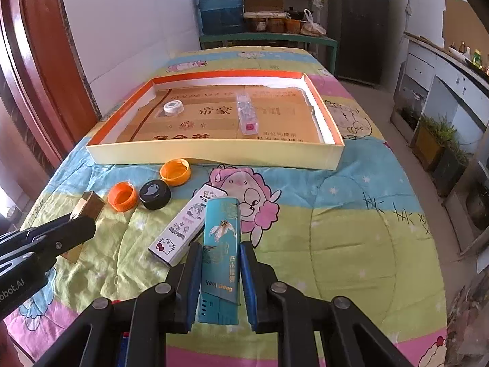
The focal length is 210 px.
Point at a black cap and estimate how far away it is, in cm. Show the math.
Position in the image: (155, 195)
Endpoints: (141, 201), (169, 187)
Size in the image = sqrt((169 - 141)^2 + (201 - 187)^2) = 31 px
Actual size: about 2.9 cm
Depth = focal length * actual size / size in the image = 210 * 2.9 / 31 = 19.6 cm
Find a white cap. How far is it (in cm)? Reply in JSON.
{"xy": [173, 107], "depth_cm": 28.4}
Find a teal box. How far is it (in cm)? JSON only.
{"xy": [219, 299], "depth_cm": 9.9}
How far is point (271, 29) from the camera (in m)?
0.915
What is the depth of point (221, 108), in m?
0.290
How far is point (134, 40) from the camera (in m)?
0.412
